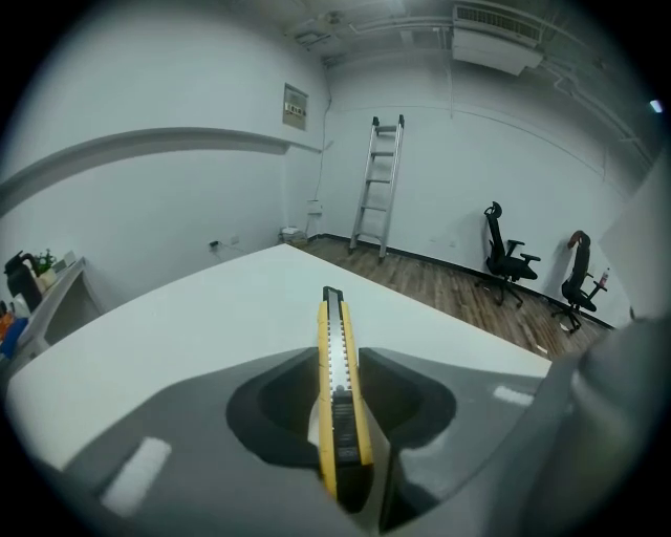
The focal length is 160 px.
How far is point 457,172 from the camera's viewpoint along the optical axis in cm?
147.4

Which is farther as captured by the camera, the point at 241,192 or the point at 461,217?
the point at 461,217

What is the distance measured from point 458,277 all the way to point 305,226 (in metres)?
2.293

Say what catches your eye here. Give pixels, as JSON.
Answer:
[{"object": "wall notice", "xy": [297, 106]}, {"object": "yellow utility knife", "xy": [337, 389]}]

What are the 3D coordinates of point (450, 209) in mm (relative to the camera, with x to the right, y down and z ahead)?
(1443, -755, 1695)

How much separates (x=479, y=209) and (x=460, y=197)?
0.952 feet

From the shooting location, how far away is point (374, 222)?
214.2cm

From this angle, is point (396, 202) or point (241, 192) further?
point (396, 202)

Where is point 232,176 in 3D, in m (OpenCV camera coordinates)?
(-1.015, -0.892, 1.245)

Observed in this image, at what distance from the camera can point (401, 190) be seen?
1.866 meters

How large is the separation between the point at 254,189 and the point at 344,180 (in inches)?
48.48

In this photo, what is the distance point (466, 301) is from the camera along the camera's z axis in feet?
4.519

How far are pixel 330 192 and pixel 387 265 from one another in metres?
1.369

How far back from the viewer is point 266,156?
4.791 feet

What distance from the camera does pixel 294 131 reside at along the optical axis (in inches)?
59.71

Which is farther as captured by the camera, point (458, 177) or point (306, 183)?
point (306, 183)

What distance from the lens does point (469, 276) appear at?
5.951 feet

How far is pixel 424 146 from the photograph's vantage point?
4.958 ft
